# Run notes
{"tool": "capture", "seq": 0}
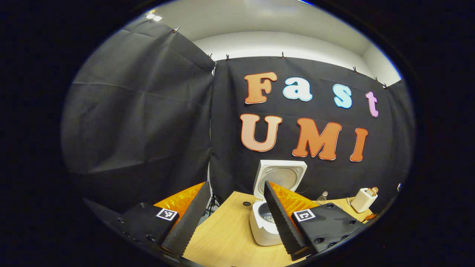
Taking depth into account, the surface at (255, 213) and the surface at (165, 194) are 0.59 m apart.
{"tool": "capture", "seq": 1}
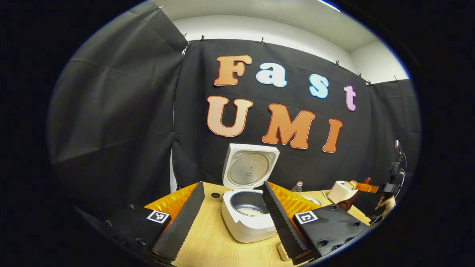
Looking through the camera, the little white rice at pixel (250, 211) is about 0.57 m away.
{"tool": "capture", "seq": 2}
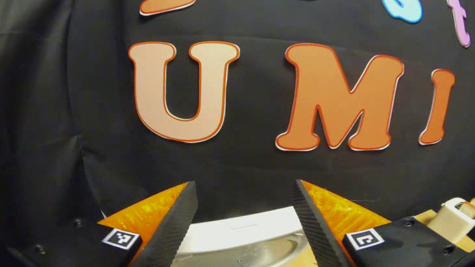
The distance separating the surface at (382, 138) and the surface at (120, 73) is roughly 0.85 m.
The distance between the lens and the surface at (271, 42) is 0.44 m.
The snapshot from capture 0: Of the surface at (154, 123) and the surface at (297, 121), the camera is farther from the surface at (297, 121).
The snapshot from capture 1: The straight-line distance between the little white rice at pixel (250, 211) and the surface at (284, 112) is 0.74 m.
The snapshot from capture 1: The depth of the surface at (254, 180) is 0.60 m.
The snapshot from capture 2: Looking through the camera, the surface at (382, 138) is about 0.50 m away.
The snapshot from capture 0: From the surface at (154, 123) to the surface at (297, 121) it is 0.92 m.
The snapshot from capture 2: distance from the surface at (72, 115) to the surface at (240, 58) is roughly 0.66 m
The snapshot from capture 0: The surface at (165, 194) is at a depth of 0.60 m.
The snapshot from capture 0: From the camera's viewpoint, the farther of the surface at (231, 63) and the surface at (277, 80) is the surface at (231, 63).
